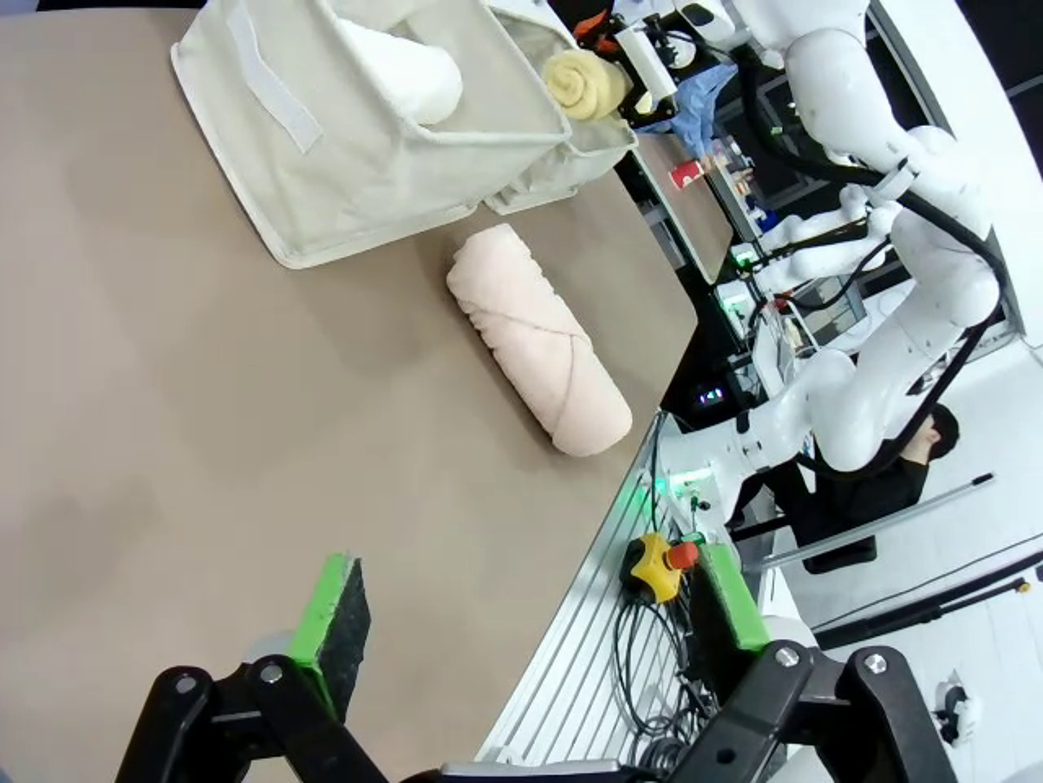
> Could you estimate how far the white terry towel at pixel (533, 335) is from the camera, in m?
0.485
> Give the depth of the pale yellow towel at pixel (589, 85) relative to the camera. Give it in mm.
526
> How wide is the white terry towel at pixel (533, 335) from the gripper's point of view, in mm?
75
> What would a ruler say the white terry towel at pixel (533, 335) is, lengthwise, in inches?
8.3
